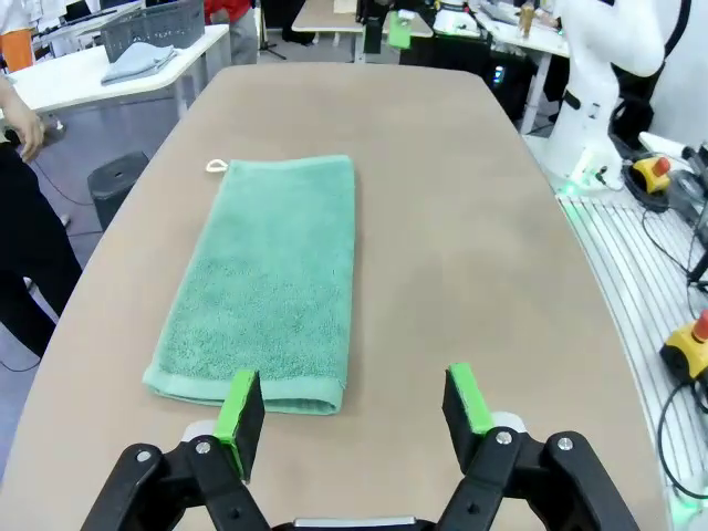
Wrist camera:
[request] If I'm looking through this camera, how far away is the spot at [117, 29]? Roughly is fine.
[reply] 88cm.
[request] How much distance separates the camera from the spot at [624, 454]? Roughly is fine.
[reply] 27cm.
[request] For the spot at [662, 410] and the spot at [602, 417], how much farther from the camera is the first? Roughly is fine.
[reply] 14cm.
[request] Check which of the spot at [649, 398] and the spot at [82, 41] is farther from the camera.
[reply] The spot at [82, 41].
